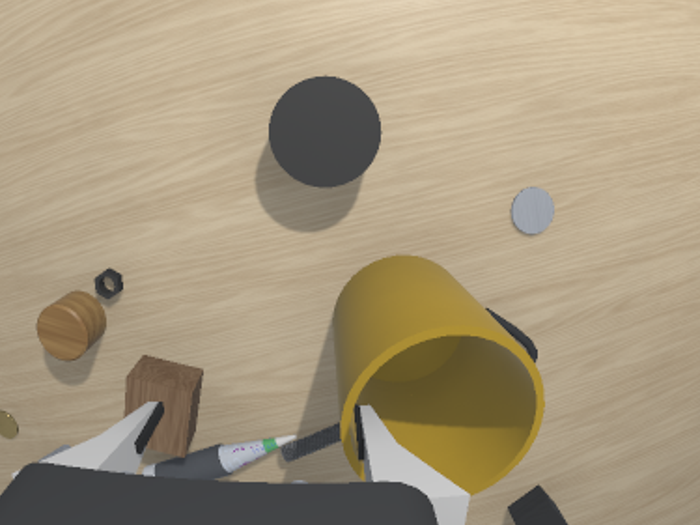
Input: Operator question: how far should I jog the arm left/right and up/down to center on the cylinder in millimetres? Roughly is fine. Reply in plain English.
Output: It needs 98 millimetres left and 0 millimetres up.
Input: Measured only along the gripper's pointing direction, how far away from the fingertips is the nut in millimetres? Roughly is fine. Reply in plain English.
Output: The nut: 89 millimetres.
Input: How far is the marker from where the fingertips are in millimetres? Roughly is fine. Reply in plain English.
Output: roughly 114 millimetres
